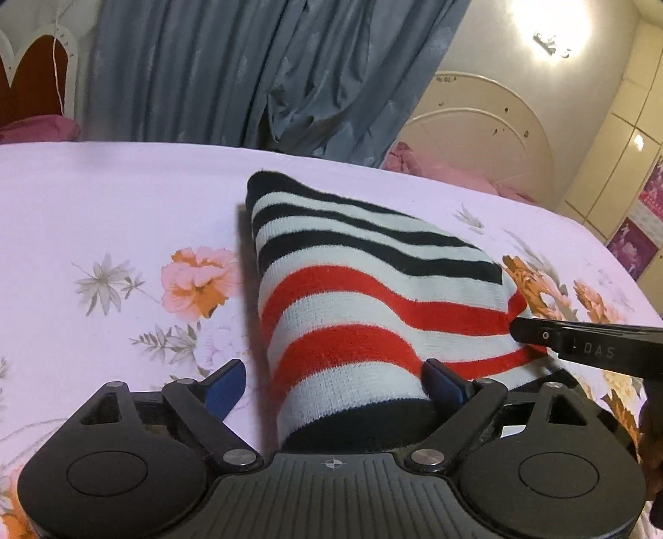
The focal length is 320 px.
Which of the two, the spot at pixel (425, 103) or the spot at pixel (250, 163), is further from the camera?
The spot at pixel (425, 103)

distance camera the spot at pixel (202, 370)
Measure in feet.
0.5 ft

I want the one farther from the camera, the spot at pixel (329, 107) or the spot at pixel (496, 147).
The spot at pixel (496, 147)

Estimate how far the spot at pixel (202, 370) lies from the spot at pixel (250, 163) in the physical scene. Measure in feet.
0.8 ft

